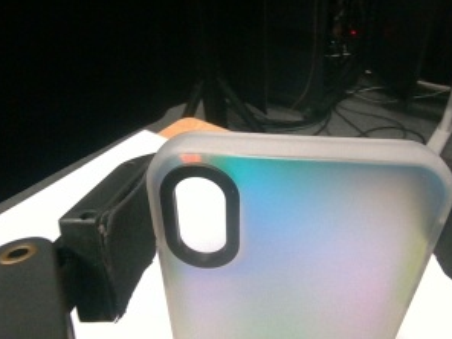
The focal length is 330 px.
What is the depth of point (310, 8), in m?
1.31
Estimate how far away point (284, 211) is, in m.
0.07
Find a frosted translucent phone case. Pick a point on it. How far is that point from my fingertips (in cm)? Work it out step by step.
Where the fingertips would meet: at (282, 174), depth ≈ 11.2 cm
Frosted translucent phone case: at (338, 205), depth ≈ 7.3 cm
Ahead = object depth - fingertip depth = 7.3 - 11.2 = -3.9 cm
Right of the fingertips ≈ 0.9 cm
Down from the fingertips ≈ 0.4 cm
Total distance = sqrt(ahead^2 + right^2 + down^2) = sqrt((-3.9)^2 + 0.9^2 + 0.4^2) = 4.0 cm
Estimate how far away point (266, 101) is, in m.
1.75
